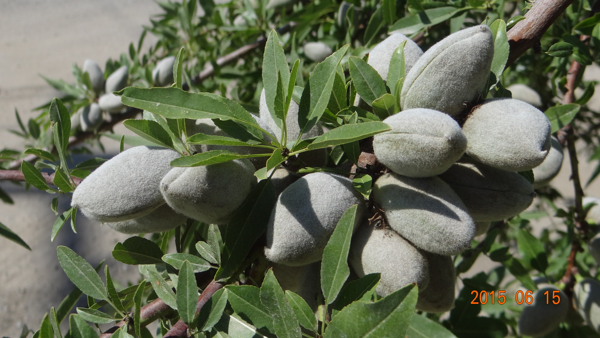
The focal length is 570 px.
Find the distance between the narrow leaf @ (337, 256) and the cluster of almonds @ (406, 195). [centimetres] roughly 3.8 cm
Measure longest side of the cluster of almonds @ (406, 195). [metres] roughly 0.191 m
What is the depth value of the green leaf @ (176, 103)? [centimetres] roughly 22.2 cm
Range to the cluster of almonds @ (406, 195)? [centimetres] roughly 22.9 cm
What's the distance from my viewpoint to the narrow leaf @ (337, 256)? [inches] roughly 8.6 in
